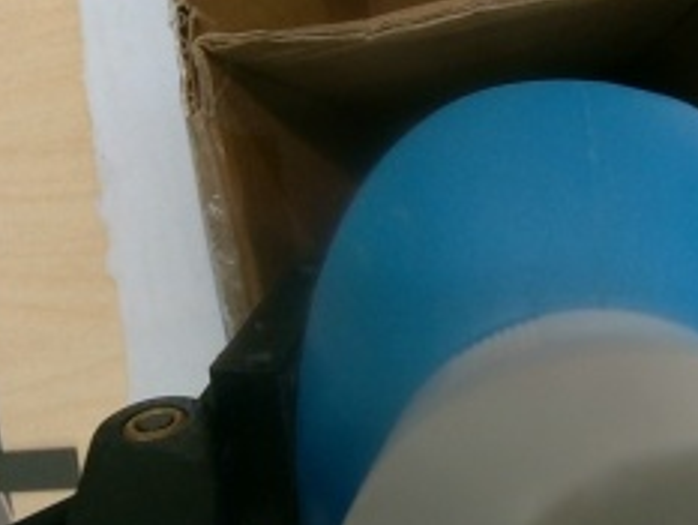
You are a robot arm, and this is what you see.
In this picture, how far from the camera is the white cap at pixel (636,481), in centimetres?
It's roughly 5 cm from the lens.
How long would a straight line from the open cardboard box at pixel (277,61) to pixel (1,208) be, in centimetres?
Close to 27 cm.
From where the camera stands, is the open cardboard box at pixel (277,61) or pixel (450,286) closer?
Closer: pixel (450,286)
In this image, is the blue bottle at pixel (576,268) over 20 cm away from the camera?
no
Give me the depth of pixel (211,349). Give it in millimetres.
Around 306 mm.
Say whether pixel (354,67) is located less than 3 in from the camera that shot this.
no
